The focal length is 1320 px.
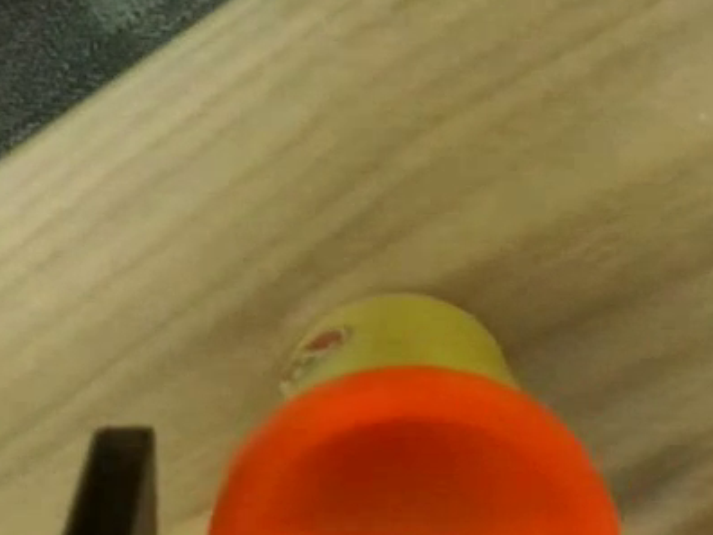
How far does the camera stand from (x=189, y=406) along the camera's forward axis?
214 millimetres

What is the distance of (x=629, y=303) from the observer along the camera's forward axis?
20.8 cm

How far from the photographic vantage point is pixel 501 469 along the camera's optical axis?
15.8cm

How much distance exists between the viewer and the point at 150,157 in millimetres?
201

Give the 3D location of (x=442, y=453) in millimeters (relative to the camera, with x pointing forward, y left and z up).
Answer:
(158, -10, -22)

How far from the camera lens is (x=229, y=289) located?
20.8cm

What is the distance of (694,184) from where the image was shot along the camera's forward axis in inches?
7.98

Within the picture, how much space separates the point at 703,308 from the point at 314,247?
61 millimetres

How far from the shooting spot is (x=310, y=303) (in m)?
0.209

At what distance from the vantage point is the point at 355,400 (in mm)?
157

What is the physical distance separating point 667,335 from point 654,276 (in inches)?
0.40

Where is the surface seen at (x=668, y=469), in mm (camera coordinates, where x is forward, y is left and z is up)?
(217, -50, -33)

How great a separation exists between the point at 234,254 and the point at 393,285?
0.025 m

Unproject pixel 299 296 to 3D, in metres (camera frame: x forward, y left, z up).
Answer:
(0.208, 0.009, -0.005)

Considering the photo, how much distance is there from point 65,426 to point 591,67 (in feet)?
0.331

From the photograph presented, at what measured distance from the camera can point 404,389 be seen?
15.6 centimetres
